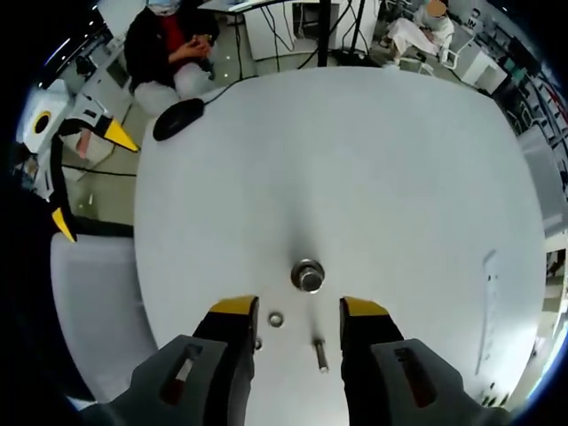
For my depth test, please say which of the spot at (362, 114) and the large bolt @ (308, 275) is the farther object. The spot at (362, 114).
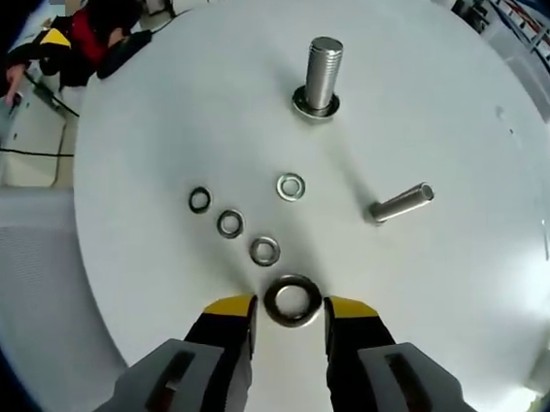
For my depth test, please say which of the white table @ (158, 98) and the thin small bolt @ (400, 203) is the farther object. The white table.
